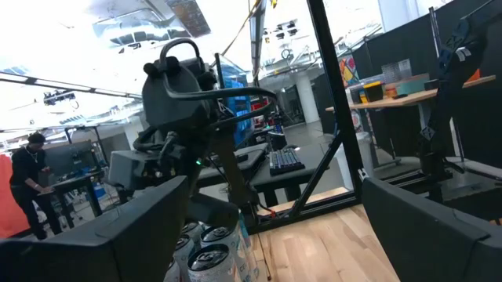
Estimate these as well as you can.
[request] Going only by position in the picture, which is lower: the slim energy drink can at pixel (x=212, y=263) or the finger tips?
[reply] The slim energy drink can at pixel (x=212, y=263) is lower in the picture.
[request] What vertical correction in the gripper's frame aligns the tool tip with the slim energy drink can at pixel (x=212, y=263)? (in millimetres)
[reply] Move 185 millimetres down.
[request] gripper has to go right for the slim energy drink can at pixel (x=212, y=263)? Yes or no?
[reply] No
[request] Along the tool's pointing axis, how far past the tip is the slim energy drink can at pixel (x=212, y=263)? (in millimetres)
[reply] Looks like 140 millimetres.
